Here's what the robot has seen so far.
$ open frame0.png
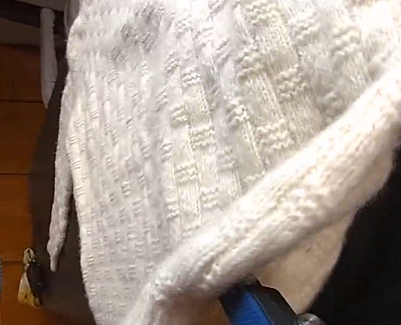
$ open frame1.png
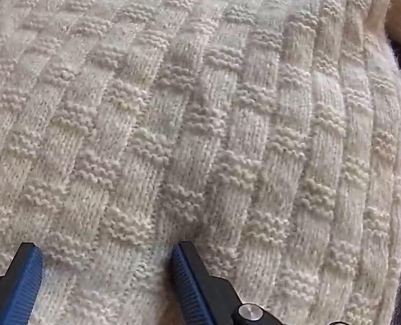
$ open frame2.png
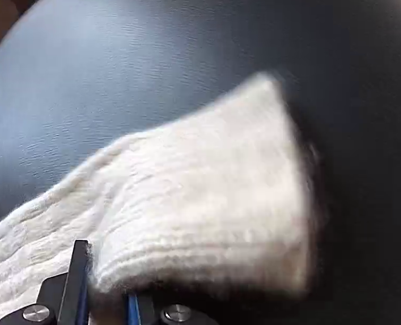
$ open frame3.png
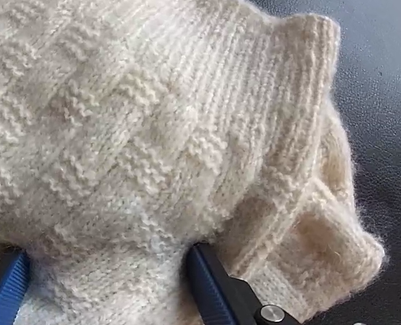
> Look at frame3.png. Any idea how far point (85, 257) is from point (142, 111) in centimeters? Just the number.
5.1
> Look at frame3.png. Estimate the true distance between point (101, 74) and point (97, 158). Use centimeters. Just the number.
2.8
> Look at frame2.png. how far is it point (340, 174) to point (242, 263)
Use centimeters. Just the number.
5.1
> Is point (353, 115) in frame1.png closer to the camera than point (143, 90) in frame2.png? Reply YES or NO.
YES
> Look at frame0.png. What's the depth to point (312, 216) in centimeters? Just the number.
9.8
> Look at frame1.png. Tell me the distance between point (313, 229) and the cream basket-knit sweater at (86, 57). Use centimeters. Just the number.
12.8
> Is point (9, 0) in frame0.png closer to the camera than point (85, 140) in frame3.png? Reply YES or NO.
NO
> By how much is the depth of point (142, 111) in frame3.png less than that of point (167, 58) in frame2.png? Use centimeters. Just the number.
8.0
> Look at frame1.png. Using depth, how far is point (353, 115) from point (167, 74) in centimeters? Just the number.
9.0
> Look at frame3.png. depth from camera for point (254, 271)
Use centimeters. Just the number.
11.1
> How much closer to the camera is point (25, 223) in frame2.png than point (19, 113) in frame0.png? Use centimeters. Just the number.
119.0
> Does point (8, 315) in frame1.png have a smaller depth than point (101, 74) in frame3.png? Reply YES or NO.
YES
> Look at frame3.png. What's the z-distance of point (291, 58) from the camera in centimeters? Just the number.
12.3
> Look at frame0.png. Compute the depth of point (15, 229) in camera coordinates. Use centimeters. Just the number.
117.9
